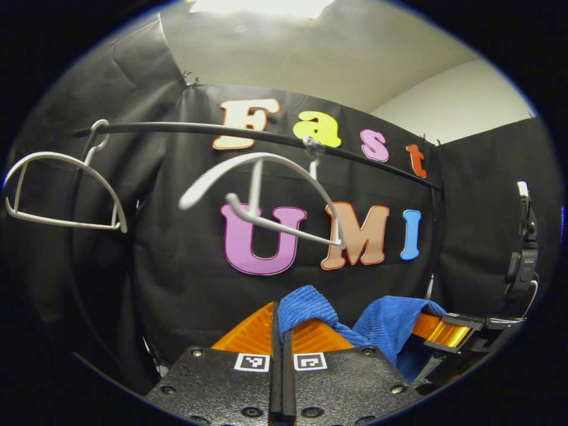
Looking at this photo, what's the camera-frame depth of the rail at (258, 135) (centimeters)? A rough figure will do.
About 26 centimeters.

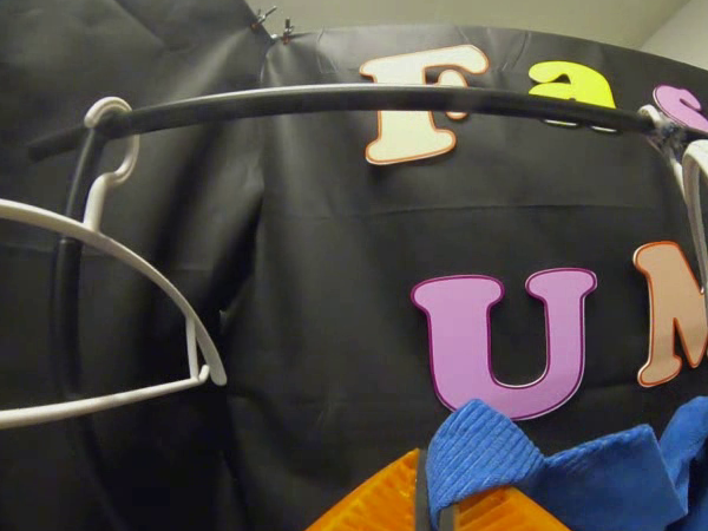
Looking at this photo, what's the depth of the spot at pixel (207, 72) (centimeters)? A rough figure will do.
About 55 centimeters.

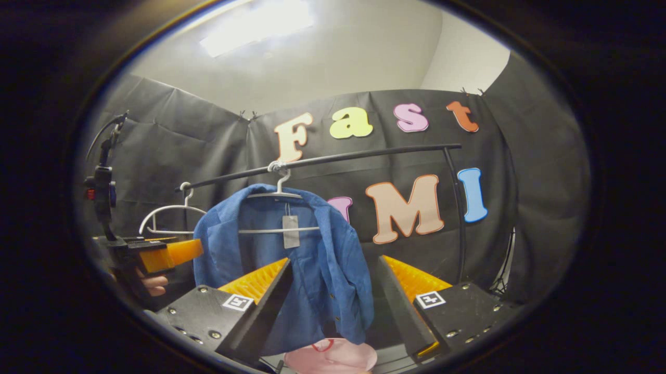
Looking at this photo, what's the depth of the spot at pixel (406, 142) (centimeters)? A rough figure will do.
About 81 centimeters.

